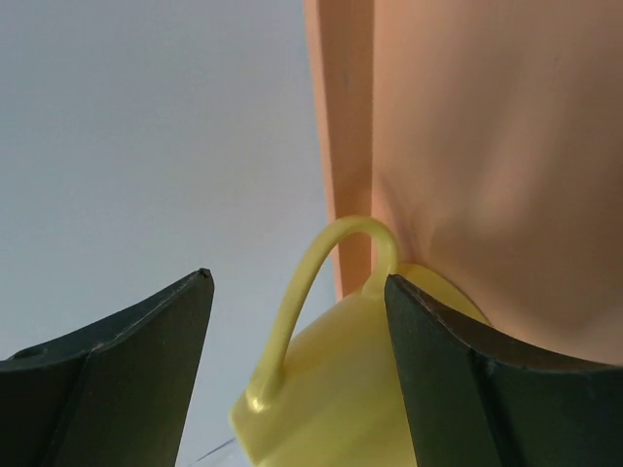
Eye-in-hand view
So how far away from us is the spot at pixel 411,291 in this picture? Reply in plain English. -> From the viewpoint of this photo, the spot at pixel 411,291 is 0.120 meters away.
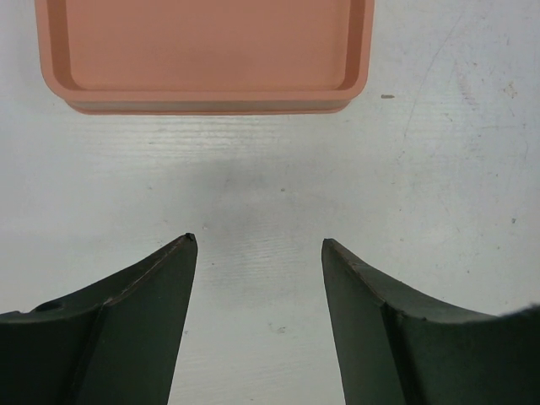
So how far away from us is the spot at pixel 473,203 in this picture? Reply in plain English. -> From the viewpoint of this photo, the spot at pixel 473,203 is 0.320 meters away.
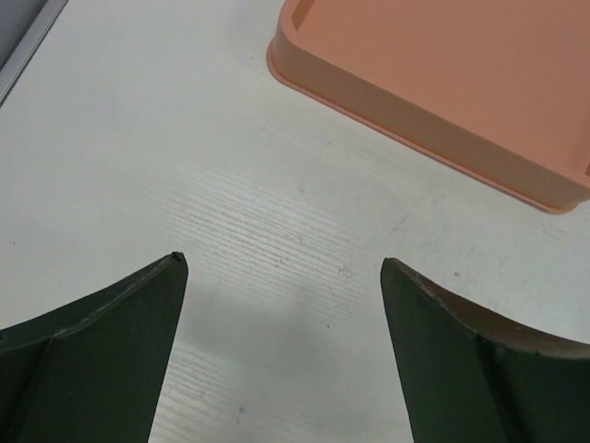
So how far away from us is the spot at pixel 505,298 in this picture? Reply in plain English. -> From the viewpoint of this photo, the spot at pixel 505,298 is 0.245 meters away.
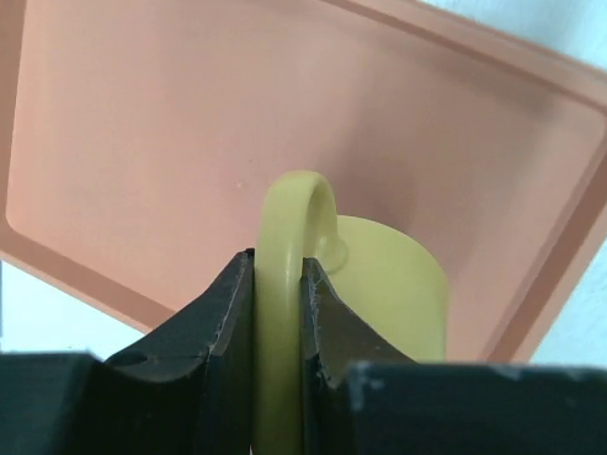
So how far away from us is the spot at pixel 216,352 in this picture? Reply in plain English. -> From the viewpoint of this photo, the spot at pixel 216,352 is 0.079 meters away.
